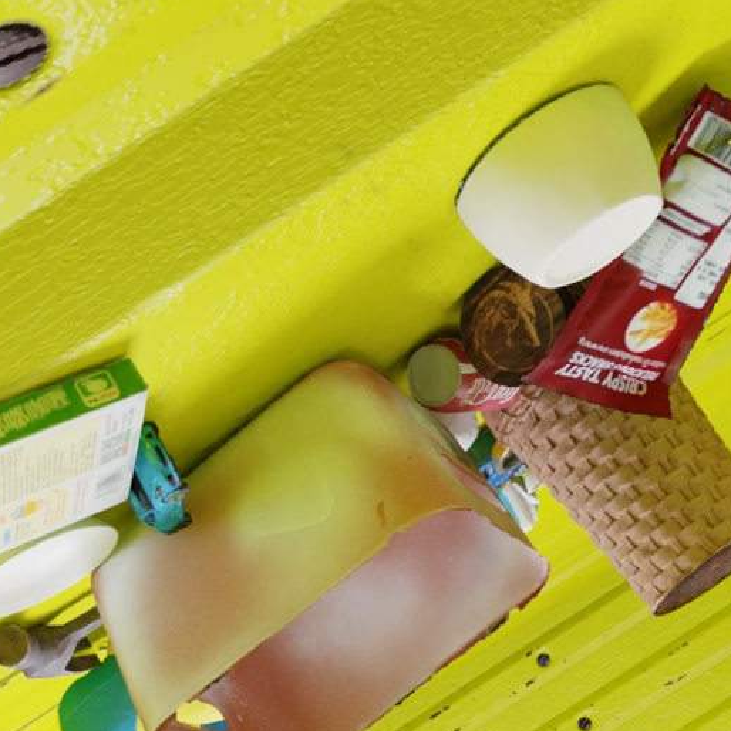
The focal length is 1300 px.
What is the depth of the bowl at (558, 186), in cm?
73.9
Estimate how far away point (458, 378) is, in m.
0.915
